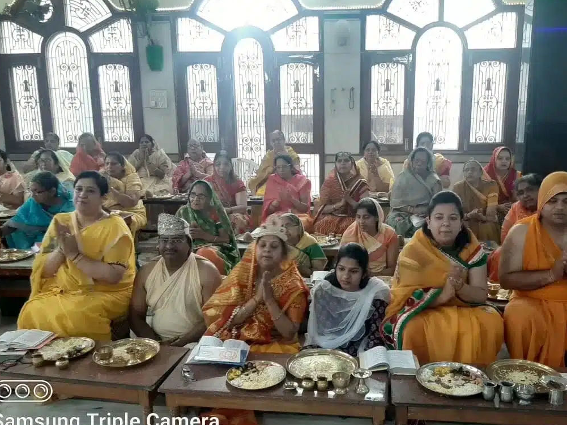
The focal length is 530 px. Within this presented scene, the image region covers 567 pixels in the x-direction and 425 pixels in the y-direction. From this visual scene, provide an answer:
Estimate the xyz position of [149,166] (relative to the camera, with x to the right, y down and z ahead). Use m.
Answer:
(-1.96, -0.68, 7.90)

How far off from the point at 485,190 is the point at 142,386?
4.57 metres

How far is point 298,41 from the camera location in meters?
8.35

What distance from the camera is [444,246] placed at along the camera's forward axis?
311 centimetres

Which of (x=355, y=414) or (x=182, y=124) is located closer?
(x=355, y=414)

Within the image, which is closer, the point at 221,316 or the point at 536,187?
the point at 221,316

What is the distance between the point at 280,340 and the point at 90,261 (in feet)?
4.40

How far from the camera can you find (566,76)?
3731 mm

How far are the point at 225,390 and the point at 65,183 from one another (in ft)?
16.2

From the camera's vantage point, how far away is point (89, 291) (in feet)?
11.7

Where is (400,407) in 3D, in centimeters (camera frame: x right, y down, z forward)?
(53, 88, 233)

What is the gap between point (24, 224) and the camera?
489 centimetres

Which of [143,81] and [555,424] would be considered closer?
[555,424]

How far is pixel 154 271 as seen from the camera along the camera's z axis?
341 cm

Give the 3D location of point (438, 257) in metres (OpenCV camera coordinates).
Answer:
(0.92, 0.27, 3.09)

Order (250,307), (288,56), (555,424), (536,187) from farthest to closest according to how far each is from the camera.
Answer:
(288,56), (536,187), (250,307), (555,424)

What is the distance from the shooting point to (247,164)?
27.7ft

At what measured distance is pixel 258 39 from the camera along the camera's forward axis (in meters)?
8.41

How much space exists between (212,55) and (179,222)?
5827mm

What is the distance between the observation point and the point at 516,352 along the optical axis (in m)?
3.05

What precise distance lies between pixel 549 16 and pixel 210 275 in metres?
2.97

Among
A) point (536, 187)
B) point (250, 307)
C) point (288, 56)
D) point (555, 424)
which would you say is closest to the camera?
point (555, 424)

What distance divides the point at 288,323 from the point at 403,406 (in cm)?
93
